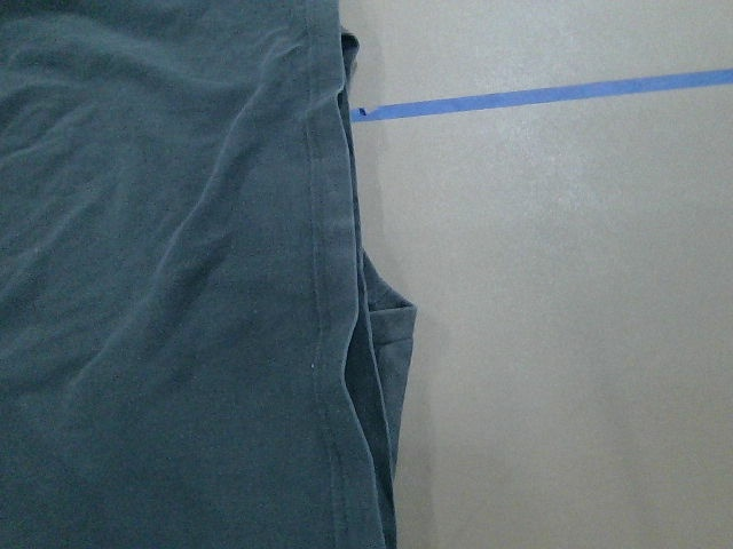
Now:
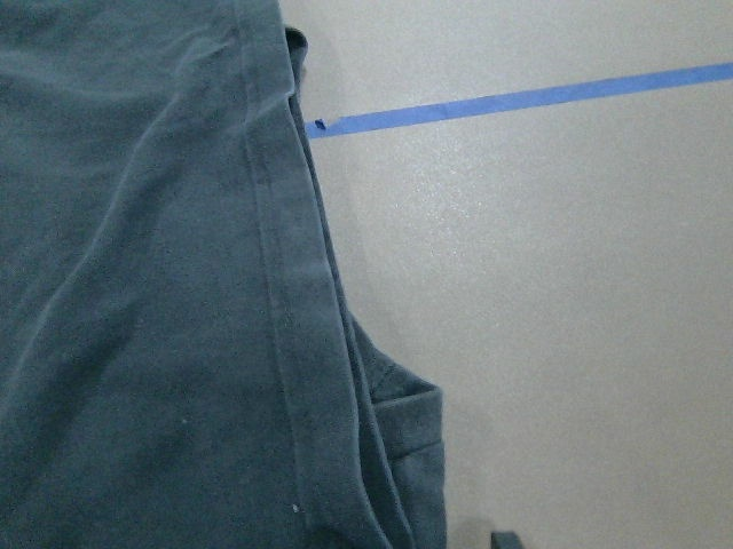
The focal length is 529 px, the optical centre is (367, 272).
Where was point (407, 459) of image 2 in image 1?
[387, 346]
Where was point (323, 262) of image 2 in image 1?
[350, 217]
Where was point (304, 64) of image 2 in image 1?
[355, 60]
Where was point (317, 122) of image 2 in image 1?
[361, 110]
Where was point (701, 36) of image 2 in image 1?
[686, 43]
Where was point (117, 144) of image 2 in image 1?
[219, 122]
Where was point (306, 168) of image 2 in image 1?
[346, 148]
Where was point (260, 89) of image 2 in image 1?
[320, 83]
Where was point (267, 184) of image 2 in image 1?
[319, 158]
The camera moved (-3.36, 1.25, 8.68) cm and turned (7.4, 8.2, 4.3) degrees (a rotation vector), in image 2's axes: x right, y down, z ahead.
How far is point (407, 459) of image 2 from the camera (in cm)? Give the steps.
Same point in image 1: (387, 346)
Lens distortion: small
Corrected for the turn = (387, 346) rotated by (-7.4, -8.2, -4.3) degrees = (319, 419)
Parallax in x = 319 − 407 = -88 px
Pixels from centre = 319 − 367 = -48 px
Depth = (focal length × move right − pixels from centre × move ahead) ÷ parallax = (529 × (-3.36) − (-48) × 8.68) ÷ (-88) = (-1777.44 − (-416.64)) ÷ (-88) = -1360.8 ÷ (-88) = 15.5 cm
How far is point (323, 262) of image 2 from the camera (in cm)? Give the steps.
Same point in image 1: (350, 217)
Lens distortion: small
Corrected for the turn = (350, 217) rotated by (-7.4, -8.2, -4.3) degrees = (272, 290)
Parallax in x = 272 − 323 = -51 px
Pixels from centre = 272 − 367 = -95 px
Depth = (focal length × move right − pixels from centre × move ahead) ÷ parallax = (529 × (-3.36) − (-95) × 8.68) ÷ (-51) = (-1777.44 − (-824.6)) ÷ (-51) = -952.84 ÷ (-51) = 18.7 cm
